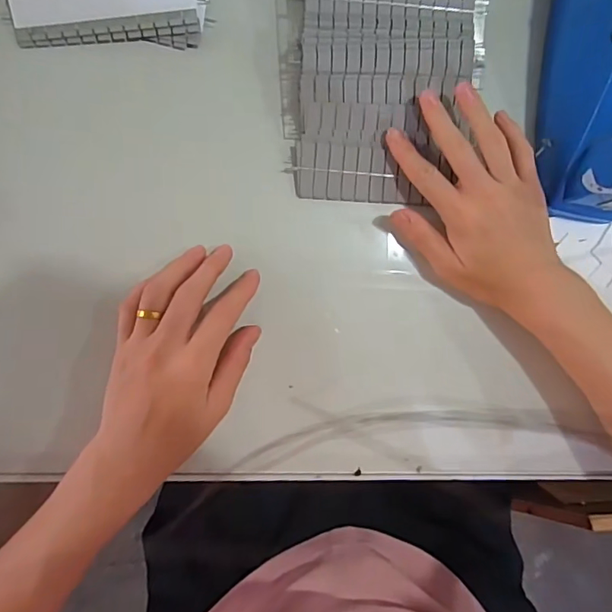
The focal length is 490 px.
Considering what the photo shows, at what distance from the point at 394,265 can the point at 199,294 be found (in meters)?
0.146

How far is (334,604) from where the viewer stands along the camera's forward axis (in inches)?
16.04

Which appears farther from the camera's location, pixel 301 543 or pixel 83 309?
pixel 301 543

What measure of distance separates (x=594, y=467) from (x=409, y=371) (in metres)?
0.163

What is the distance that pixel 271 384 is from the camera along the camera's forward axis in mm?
371

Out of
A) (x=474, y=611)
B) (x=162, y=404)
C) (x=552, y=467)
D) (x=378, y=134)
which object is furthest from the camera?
(x=474, y=611)

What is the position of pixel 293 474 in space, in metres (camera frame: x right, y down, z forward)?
(-0.007, 0.119, 0.374)

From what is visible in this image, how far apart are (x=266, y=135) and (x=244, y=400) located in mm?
196

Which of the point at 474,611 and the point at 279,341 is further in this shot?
the point at 474,611

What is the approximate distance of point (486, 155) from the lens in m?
0.324

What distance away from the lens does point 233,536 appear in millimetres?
462

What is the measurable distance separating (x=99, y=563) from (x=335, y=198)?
49.69 inches

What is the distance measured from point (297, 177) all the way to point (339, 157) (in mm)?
35

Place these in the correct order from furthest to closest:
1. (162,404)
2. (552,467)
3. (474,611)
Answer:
(474,611)
(552,467)
(162,404)

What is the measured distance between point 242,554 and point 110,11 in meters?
0.449

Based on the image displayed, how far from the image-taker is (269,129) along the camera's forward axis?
36.0cm

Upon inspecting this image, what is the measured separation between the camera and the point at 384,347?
380 mm

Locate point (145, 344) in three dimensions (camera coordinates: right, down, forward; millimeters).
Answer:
(-100, 22, 323)

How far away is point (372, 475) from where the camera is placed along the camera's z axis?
0.384 m

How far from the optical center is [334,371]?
0.381m

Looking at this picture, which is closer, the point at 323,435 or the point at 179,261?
the point at 179,261

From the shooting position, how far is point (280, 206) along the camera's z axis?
0.364 m

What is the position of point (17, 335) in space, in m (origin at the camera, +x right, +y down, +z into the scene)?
(-0.202, 0.018, 0.367)
